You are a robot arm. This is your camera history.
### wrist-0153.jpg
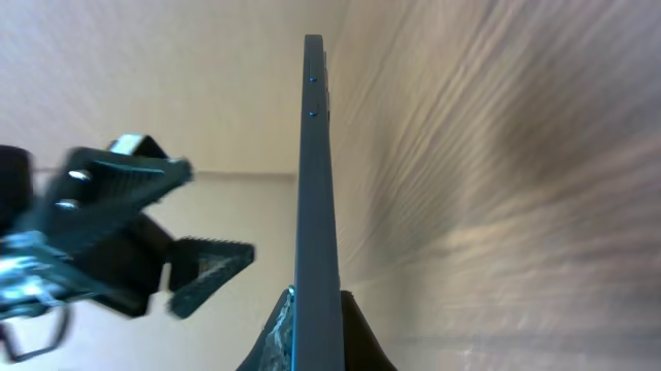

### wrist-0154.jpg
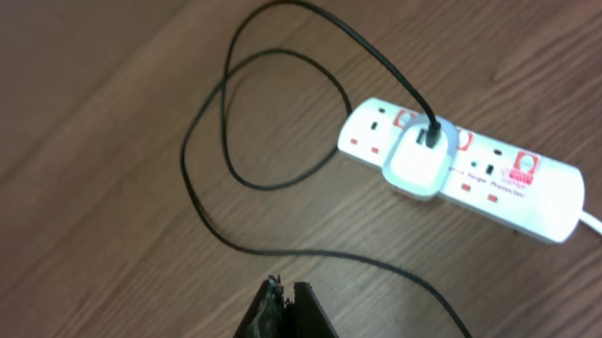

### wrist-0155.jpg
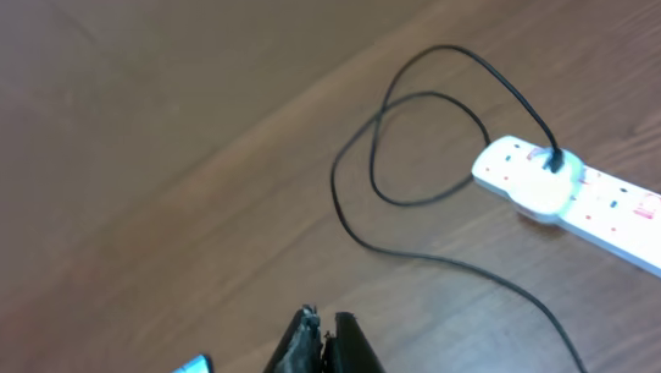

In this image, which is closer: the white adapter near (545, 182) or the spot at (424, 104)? The white adapter near (545, 182)
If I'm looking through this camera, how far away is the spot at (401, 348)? Approximately 418 mm
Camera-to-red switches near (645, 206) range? Approximately 355 mm
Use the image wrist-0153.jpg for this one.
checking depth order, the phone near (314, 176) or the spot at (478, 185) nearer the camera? The phone near (314, 176)
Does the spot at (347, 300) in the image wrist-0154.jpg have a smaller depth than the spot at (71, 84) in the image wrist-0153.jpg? Yes
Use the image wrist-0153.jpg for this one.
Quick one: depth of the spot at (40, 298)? Approximately 216 mm
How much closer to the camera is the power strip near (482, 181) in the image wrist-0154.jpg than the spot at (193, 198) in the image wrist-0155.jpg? 399 mm
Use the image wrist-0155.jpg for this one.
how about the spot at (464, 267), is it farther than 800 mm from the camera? No
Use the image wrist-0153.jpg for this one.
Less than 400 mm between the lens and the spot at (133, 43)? No
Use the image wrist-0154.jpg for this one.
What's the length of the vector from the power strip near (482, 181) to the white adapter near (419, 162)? Approximately 62 mm
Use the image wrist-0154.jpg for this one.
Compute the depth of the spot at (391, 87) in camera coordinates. Approximately 370 mm
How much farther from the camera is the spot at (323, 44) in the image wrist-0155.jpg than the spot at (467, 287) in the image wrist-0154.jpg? 362 mm
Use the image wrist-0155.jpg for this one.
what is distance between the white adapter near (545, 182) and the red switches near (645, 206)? Approximately 87 mm
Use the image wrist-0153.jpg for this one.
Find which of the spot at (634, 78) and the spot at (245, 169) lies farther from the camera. The spot at (245, 169)
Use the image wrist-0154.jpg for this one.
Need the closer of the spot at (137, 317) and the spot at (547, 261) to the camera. The spot at (547, 261)
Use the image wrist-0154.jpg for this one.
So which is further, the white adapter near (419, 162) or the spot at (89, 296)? The spot at (89, 296)
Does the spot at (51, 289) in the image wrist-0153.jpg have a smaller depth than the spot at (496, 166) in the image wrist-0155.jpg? Yes
